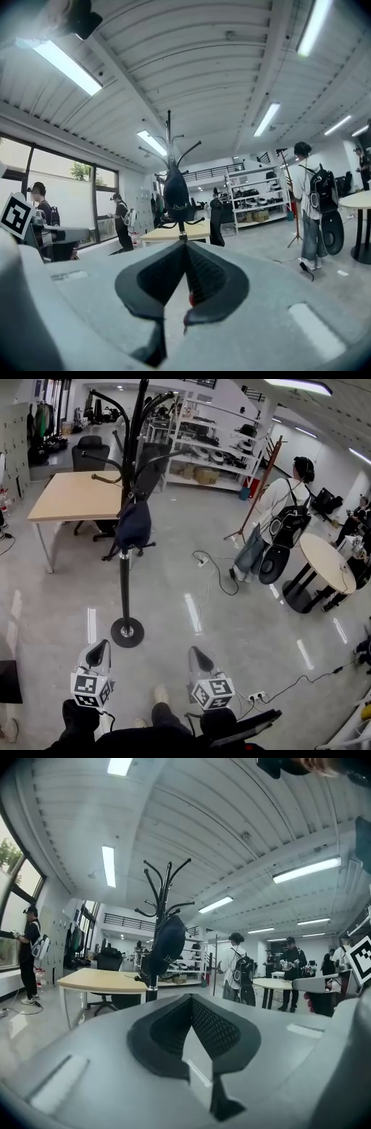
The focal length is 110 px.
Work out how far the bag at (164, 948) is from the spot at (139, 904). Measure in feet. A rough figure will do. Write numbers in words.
thirteen feet
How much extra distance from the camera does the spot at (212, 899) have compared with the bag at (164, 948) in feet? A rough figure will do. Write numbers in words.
eight feet
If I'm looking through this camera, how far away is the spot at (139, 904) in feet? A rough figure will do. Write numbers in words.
twelve feet
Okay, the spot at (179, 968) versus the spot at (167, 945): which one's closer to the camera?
the spot at (167, 945)
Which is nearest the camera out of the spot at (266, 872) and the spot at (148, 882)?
the spot at (266, 872)
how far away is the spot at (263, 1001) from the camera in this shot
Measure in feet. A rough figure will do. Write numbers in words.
five feet
